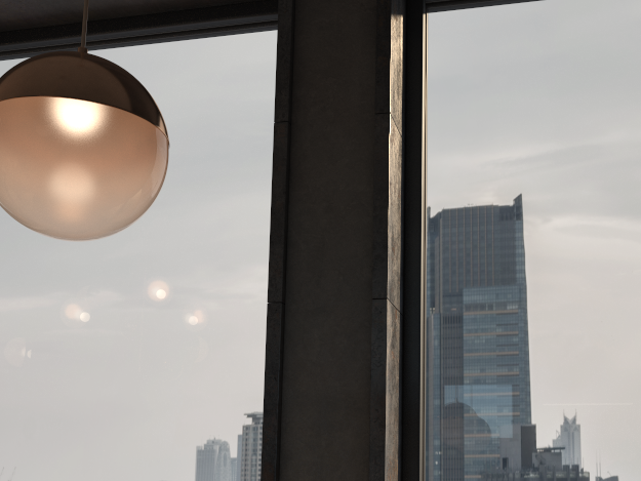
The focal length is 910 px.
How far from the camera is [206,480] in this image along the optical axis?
3019 millimetres

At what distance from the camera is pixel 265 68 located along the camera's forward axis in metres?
3.41

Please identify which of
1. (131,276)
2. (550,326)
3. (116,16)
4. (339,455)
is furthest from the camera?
(116,16)

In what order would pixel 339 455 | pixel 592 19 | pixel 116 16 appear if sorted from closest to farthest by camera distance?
1. pixel 339 455
2. pixel 592 19
3. pixel 116 16

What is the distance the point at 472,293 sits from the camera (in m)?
2.96

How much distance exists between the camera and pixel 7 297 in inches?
135

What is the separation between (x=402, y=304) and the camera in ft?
9.68

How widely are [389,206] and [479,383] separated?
0.64m

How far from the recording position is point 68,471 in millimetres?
3168

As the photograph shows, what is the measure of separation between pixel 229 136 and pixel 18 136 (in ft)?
7.51

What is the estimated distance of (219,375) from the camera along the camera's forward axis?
3114 millimetres

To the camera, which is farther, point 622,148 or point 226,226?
point 226,226

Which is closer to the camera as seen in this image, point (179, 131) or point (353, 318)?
point (353, 318)

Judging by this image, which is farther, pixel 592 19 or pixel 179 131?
pixel 179 131

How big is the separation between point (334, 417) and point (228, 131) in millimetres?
1212

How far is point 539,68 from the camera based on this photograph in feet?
10.2

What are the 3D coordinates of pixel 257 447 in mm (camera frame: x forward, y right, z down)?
(3003, -212, 696)

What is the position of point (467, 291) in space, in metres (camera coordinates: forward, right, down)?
(2.96, 0.48, 0.17)

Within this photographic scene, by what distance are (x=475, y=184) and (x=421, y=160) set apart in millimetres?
200

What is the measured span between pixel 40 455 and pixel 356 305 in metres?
1.33

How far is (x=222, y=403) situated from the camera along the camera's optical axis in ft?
10.1

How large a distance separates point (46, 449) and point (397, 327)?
4.47 ft

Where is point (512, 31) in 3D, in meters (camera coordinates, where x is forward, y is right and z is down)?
(3.18, 0.66, -0.71)
